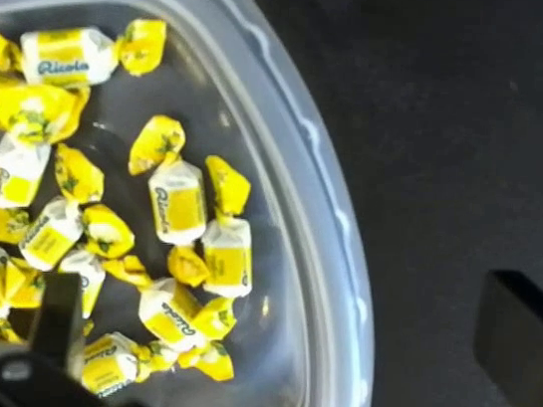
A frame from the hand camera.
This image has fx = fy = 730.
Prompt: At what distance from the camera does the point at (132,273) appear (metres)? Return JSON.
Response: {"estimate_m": 0.218}

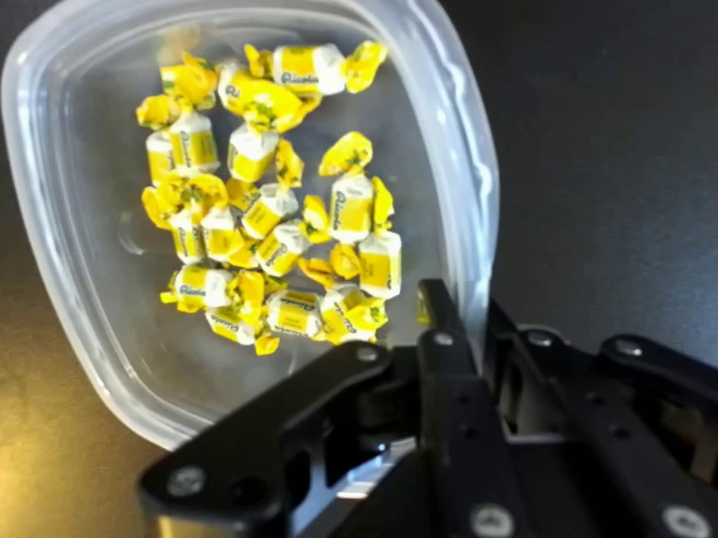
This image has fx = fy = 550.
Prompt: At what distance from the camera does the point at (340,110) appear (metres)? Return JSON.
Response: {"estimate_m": 0.202}

